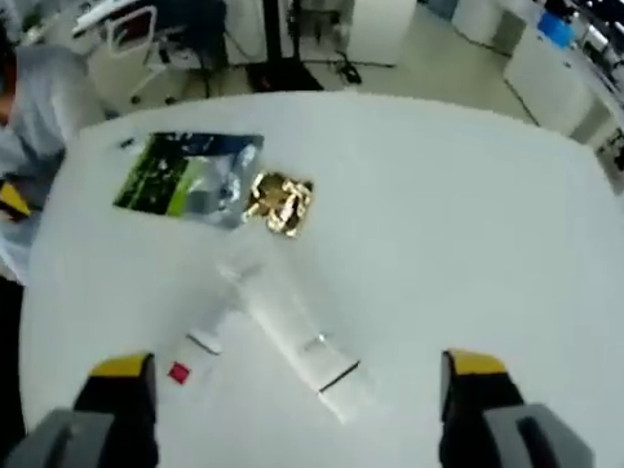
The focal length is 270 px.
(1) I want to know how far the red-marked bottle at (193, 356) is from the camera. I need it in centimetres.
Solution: 17.5 cm
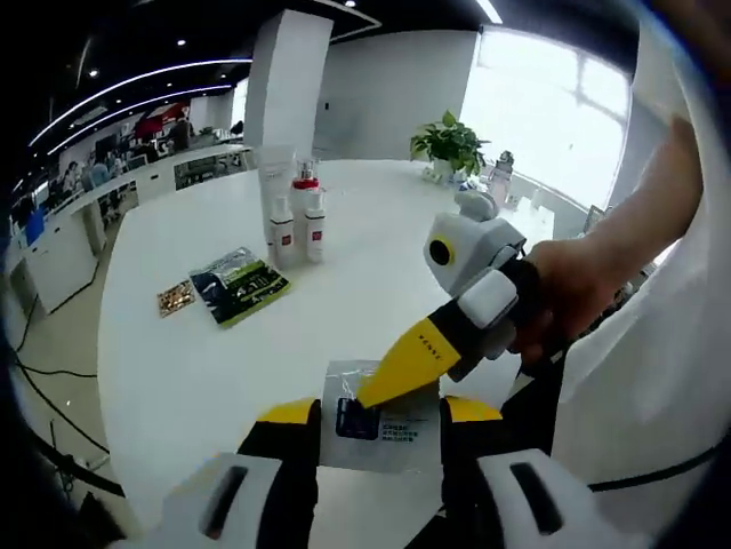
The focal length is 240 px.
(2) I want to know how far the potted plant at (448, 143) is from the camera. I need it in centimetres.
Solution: 93.4 cm
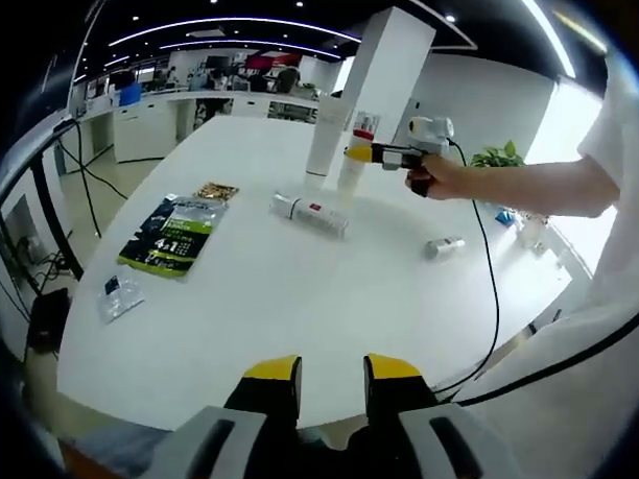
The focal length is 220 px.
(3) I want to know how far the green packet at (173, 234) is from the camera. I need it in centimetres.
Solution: 24.7 cm
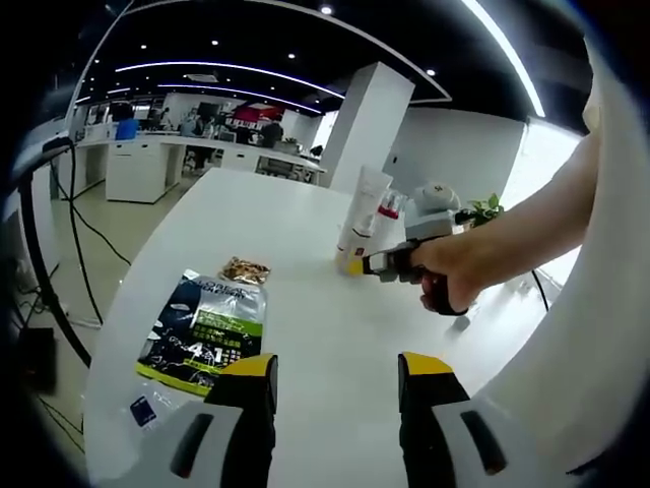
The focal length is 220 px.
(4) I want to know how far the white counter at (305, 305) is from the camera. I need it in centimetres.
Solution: 27.3 cm
